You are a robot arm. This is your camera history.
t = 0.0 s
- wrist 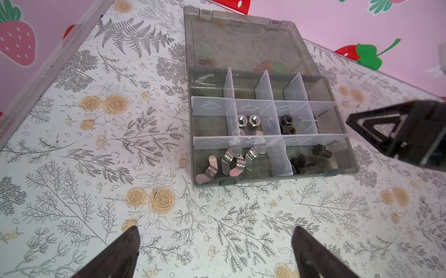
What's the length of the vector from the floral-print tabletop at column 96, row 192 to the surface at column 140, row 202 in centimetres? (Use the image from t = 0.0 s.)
7 centimetres

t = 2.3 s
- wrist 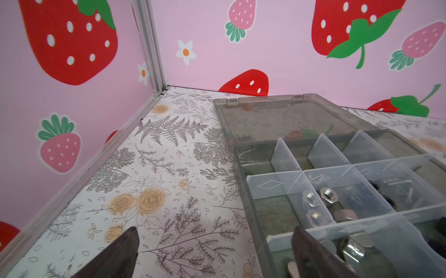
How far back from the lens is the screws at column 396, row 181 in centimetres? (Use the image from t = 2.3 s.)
Its depth is about 23 centimetres.

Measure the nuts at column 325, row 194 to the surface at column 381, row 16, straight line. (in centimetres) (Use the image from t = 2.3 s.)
My estimate is 39 centimetres.

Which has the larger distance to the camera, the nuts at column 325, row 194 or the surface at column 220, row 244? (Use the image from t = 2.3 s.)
The nuts at column 325, row 194.

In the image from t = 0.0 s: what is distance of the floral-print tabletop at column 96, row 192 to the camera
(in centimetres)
Depth: 23 centimetres.

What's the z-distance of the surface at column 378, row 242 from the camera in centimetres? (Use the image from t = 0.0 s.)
It's roughly 29 centimetres from the lens.

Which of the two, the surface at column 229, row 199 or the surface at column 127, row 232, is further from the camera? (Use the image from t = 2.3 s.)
The surface at column 229, row 199 is deeper.

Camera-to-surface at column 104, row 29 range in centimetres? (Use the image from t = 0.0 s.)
I'd say 32 centimetres.

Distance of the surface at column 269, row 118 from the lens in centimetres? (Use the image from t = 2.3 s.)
37 centimetres.

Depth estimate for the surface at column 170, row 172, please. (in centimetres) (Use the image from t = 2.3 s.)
26 centimetres from the camera.

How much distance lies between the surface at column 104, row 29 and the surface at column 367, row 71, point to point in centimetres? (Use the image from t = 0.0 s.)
Close to 67 centimetres.

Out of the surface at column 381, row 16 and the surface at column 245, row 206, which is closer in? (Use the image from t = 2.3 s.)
Should be the surface at column 245, row 206.

